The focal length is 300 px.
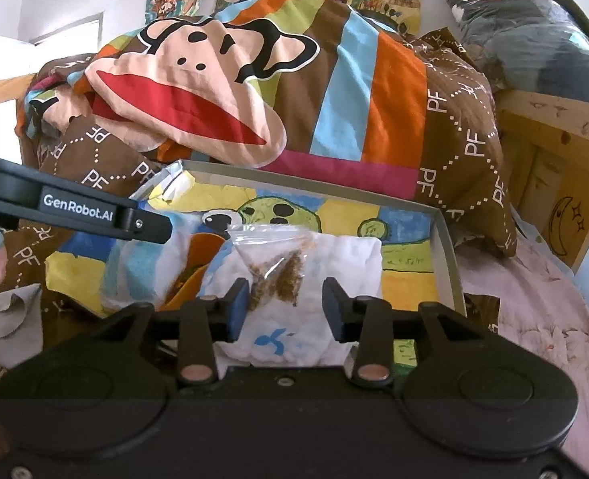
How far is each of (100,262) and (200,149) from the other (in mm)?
206

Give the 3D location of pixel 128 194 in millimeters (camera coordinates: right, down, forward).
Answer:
(-228, -59, 366)

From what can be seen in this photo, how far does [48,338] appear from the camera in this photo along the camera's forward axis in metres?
0.177

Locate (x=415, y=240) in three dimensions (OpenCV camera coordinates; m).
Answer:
(0.142, 0.003, 0.334)

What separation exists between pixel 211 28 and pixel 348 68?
0.811 feet

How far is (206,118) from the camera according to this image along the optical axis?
373 mm

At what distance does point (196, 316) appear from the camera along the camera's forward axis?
0.275 feet

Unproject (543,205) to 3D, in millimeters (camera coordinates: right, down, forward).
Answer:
(483, -54, 430)

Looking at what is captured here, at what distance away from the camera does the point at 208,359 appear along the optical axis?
0.063m

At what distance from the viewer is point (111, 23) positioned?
3.550ft

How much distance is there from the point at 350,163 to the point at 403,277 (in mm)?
150

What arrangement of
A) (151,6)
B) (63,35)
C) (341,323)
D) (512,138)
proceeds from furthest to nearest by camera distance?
(63,35)
(151,6)
(512,138)
(341,323)

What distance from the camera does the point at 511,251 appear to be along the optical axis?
1.078 ft

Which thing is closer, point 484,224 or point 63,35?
point 484,224

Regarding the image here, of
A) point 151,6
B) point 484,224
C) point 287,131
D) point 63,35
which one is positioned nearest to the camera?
point 484,224

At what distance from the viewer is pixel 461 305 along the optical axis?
0.731 feet

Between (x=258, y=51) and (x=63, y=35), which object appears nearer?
(x=258, y=51)

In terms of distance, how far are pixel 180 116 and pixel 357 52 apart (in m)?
0.272

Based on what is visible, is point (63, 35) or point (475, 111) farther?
point (63, 35)

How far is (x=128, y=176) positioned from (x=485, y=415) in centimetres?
44.4

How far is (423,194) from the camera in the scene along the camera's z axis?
34.6 cm

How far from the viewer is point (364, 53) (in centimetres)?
36.6

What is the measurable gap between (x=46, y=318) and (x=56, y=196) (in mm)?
186
